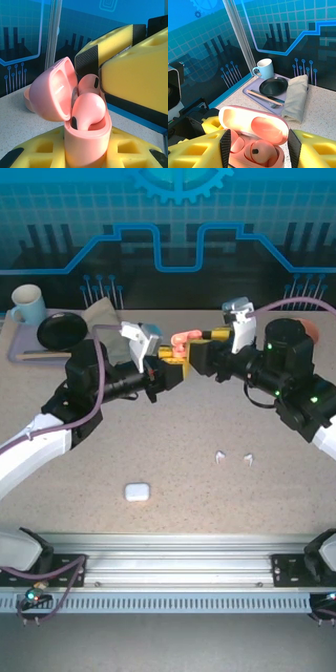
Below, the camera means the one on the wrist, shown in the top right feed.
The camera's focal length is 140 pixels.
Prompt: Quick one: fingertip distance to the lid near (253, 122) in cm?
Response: 1.4

